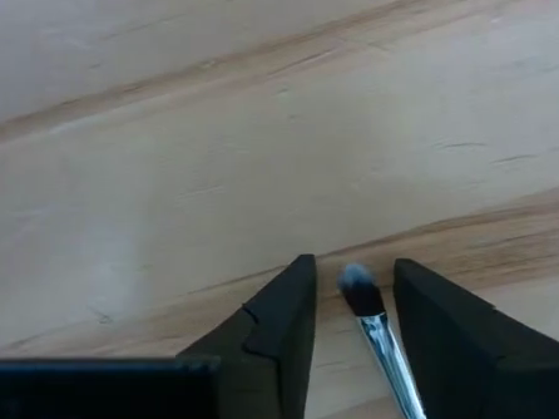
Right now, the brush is 5 millimeters from the gripper tips.
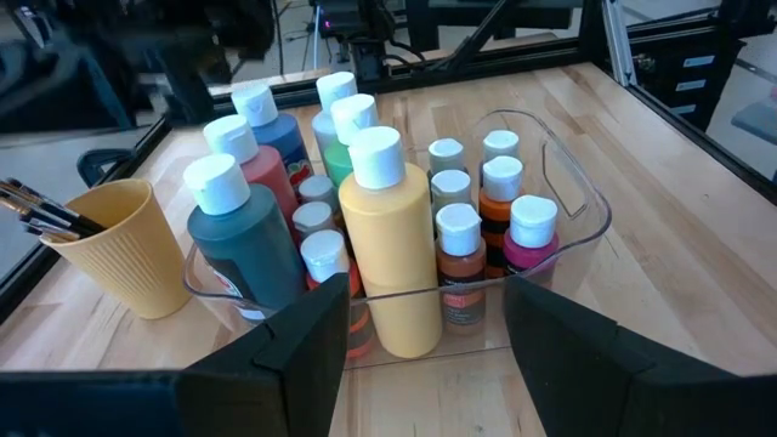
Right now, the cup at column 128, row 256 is 287 millimeters from the gripper tips.
